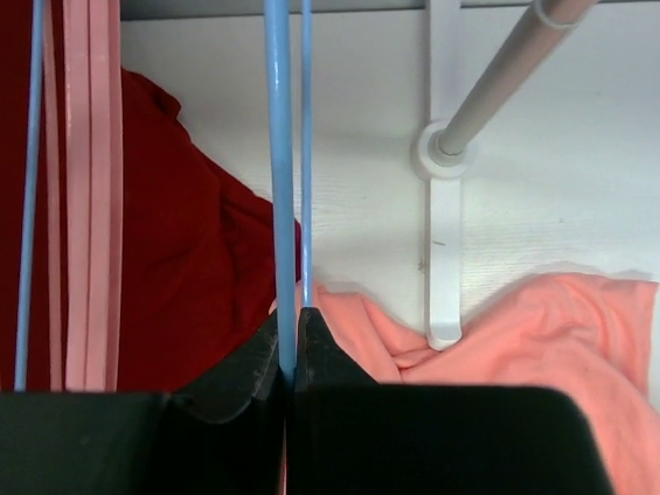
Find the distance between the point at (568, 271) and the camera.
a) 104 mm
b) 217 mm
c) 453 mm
c
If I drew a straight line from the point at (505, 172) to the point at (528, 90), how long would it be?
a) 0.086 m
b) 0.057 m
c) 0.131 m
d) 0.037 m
a
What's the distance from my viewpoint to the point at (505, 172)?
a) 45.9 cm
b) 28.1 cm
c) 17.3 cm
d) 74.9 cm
a
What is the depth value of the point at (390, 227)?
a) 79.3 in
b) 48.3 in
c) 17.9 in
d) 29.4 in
c
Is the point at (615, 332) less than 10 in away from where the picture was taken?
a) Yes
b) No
b
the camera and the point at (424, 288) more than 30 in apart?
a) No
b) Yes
a
